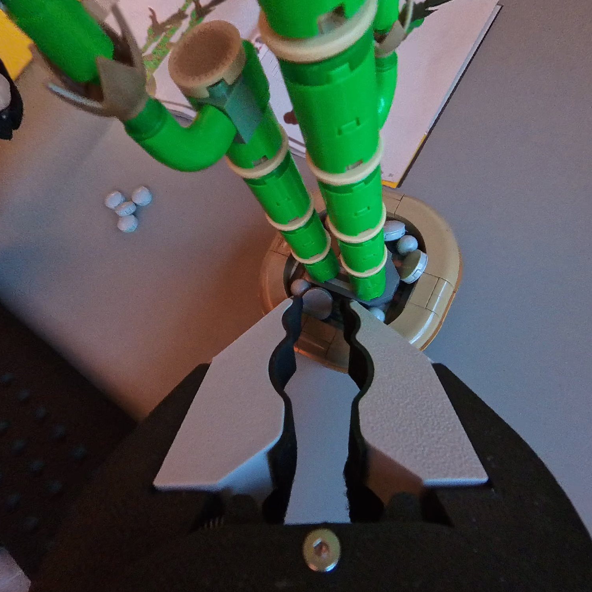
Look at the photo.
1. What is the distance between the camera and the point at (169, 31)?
36 cm
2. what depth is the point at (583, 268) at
17 cm
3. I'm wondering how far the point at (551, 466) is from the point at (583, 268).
11 cm
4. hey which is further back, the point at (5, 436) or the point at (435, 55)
The point at (435, 55)
